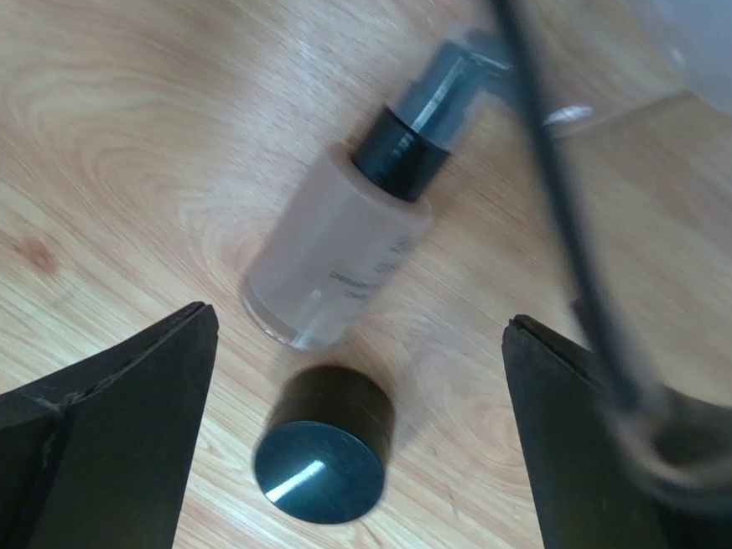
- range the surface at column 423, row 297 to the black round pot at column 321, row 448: 0.059 m
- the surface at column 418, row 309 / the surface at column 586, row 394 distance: 0.092 m
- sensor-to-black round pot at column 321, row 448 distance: 0.172 m
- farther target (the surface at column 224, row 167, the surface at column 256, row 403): the surface at column 256, row 403
